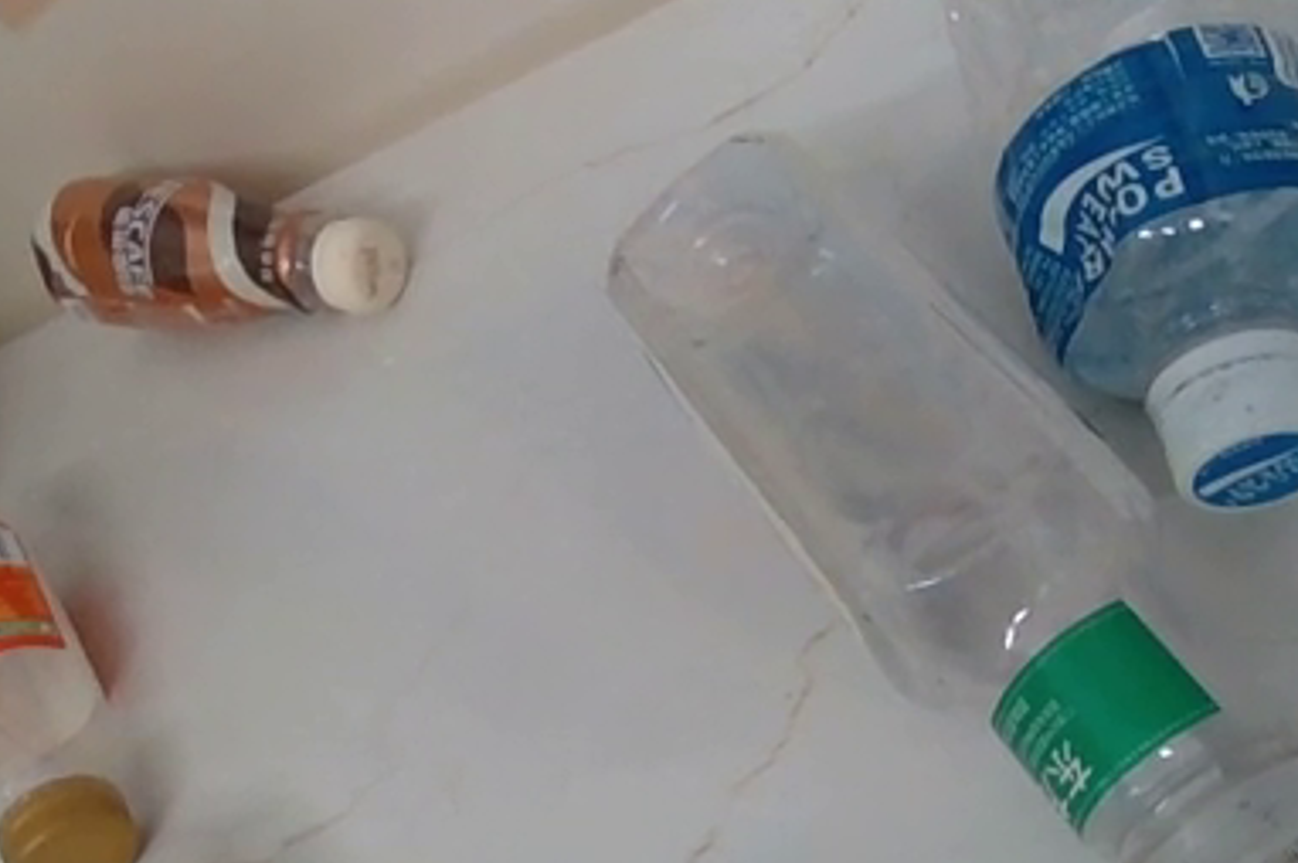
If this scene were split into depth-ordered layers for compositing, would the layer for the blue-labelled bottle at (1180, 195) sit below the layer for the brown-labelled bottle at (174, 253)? No
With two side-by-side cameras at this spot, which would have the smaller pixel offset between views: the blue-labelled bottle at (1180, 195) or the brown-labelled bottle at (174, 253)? The brown-labelled bottle
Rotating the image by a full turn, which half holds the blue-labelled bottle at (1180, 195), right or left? Right
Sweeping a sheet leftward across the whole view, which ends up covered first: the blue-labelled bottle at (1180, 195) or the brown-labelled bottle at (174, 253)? The blue-labelled bottle
